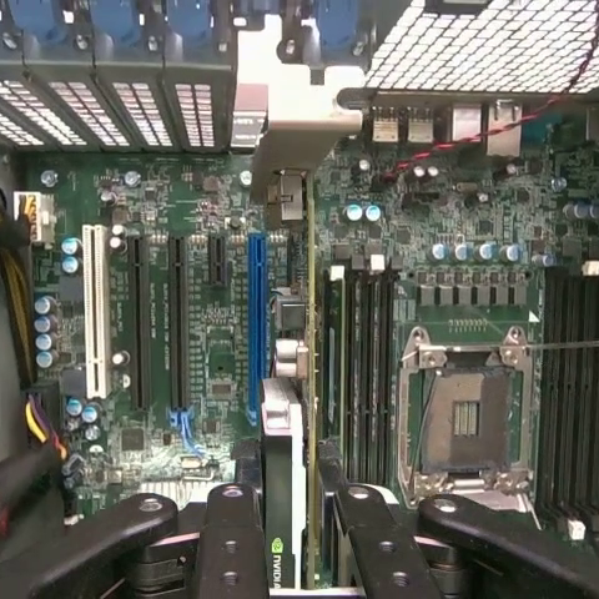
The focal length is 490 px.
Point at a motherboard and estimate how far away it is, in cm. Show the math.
Location: (169, 286)
Edge pixels: (36, 340), (551, 313)
Span in pixels = √((551 - 36)² + (340 - 313)²) = 516 px
True span ≈ 27.5 cm
Depth = focal length · true span / span in pixels = 490 · 27.5 / 516 = 26.1 cm
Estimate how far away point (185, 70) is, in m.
0.15
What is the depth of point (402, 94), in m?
0.22
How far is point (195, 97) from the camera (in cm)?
17.2
